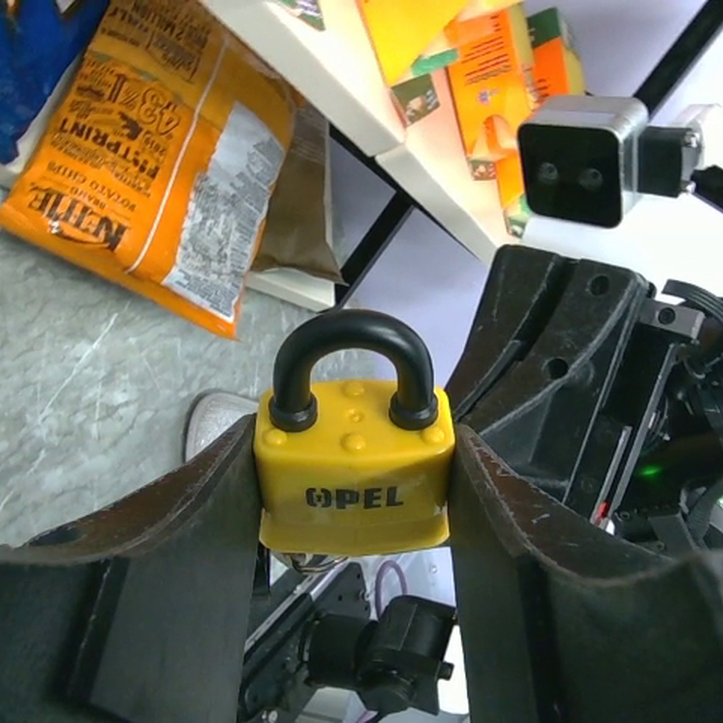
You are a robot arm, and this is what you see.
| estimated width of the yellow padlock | 43 mm. |
